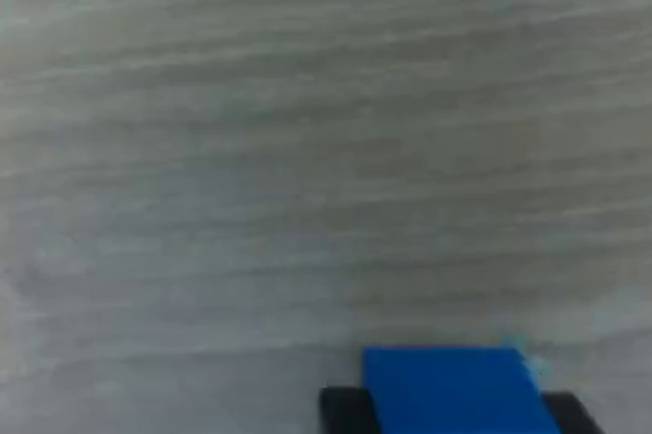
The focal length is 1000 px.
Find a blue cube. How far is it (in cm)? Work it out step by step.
Pixel: (467, 426)
Endpoints: (380, 420), (553, 420)
Size in pixels = 553 - 380 = 173 px
True size: about 2.5 cm
Distance from the camera = focal length * true size / size in pixels = 1000 * 2.5 / 173 = 14.5 cm
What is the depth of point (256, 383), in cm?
18.6
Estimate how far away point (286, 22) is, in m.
0.17
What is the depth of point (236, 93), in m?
0.17
